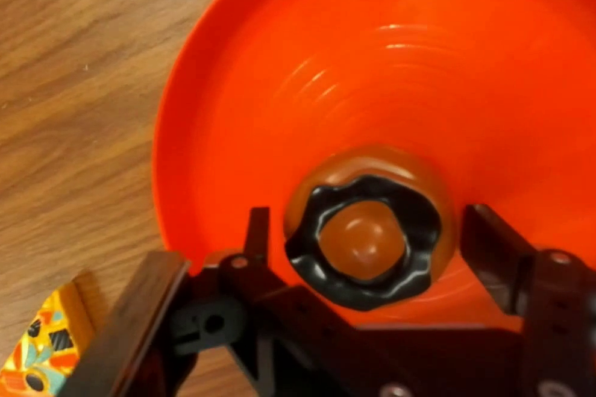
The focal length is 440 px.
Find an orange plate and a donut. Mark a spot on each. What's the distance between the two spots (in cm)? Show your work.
Orange plate: pixel (231, 144), depth ≈ 18.6 cm
Donut: pixel (367, 240), depth ≈ 15.1 cm
Difference in the image plane ≈ 6.3 cm
Depth difference = 18.6 − 15.1 = 3.5 cm
Straight-line distance = √(difference in the image plane² + depth difference²) = √(6.3² + 3.5²) = 7.2 cm
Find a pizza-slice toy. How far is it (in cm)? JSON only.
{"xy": [46, 346], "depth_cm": 21.0}
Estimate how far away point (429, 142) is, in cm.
17.1
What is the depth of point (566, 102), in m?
0.157
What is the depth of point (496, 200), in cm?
17.0
